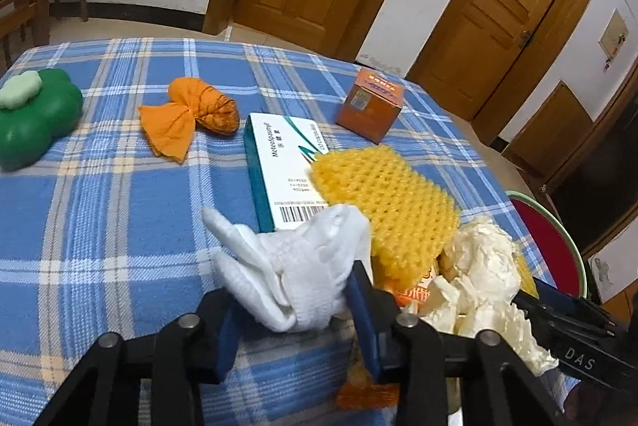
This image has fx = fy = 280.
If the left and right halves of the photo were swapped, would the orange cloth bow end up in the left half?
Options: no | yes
no
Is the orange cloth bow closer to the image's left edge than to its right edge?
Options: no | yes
yes
